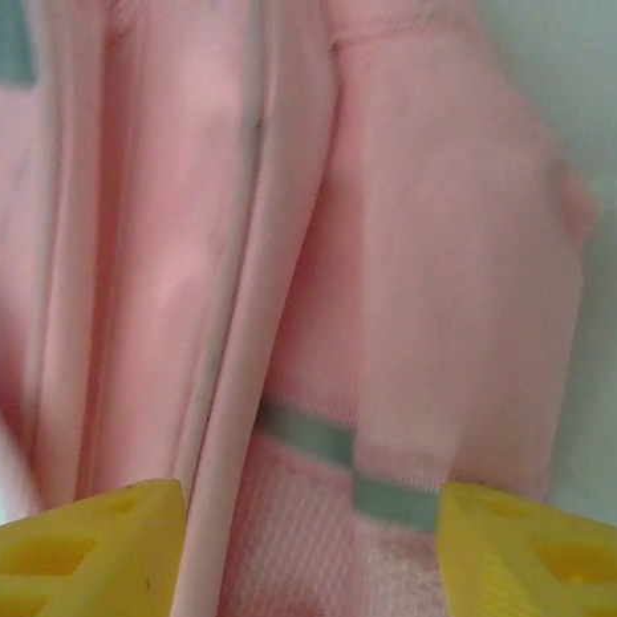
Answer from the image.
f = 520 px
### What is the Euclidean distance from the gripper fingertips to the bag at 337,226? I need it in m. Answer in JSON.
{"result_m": 0.054}

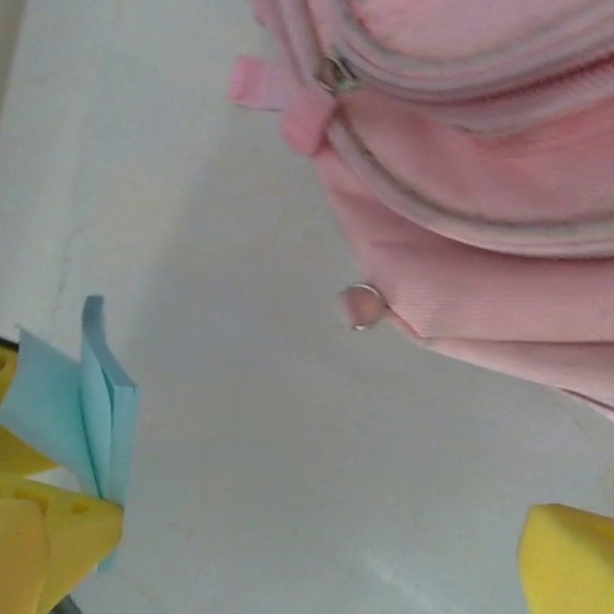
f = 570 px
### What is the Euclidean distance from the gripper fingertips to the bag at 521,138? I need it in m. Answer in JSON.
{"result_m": 0.091}

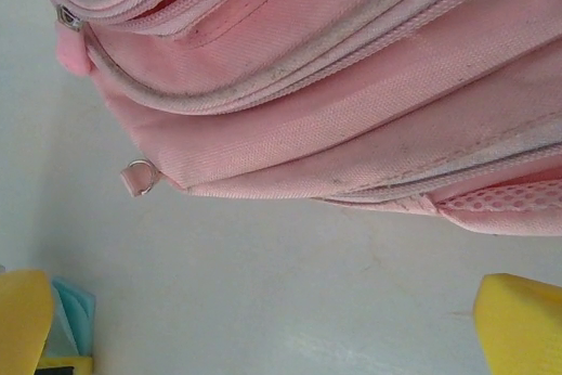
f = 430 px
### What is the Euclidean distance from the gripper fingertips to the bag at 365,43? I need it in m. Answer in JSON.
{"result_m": 0.061}

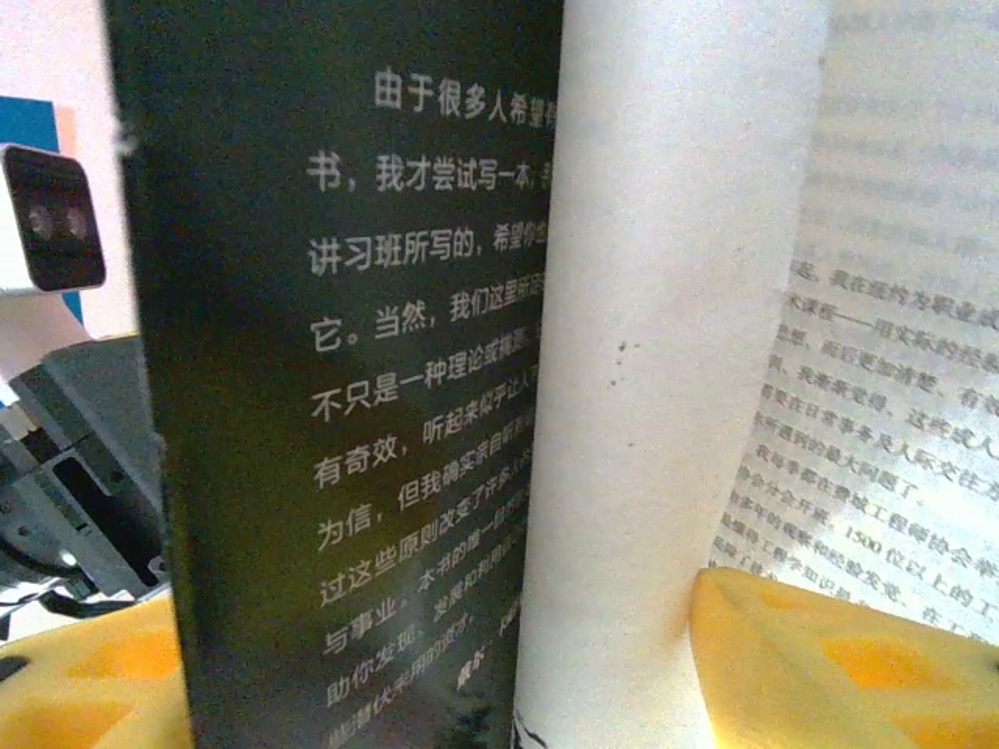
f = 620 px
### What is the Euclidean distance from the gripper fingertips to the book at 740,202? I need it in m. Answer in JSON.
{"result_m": 0.064}

